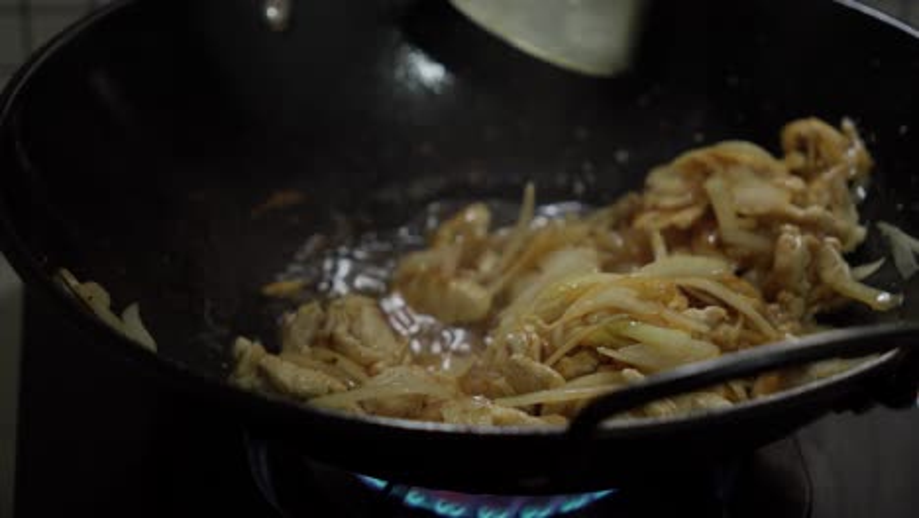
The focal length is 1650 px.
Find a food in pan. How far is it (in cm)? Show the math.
Pixel: (592, 295)
Endpoints: (238, 383), (857, 218)
Span in the image = √((857 - 238)² + (383 - 218)²) = 641 px
Real span ≈ 22.0 cm
Distance from the camera = focal length · real span / span in the image = 1650 · 22.0 / 641 = 56.6 cm
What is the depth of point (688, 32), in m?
0.635
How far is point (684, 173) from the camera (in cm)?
60.5
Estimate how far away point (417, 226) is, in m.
0.649
